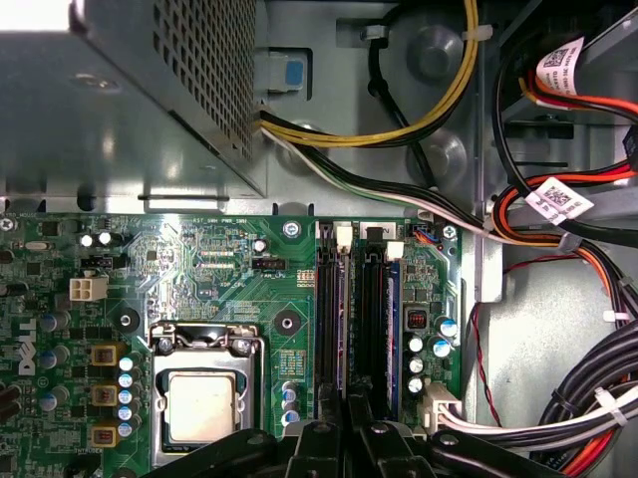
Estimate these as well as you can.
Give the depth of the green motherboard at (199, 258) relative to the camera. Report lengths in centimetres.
It's about 18.3 centimetres away.
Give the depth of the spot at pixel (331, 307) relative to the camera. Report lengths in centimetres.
It's about 16.6 centimetres away.
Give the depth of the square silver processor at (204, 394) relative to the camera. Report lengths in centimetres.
It's about 17.6 centimetres away.
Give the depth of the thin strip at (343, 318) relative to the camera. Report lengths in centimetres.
It's about 16.5 centimetres away.
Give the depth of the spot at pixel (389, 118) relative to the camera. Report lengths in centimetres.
It's about 19.3 centimetres away.
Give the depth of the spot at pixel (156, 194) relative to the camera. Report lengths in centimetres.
It's about 18.3 centimetres away.
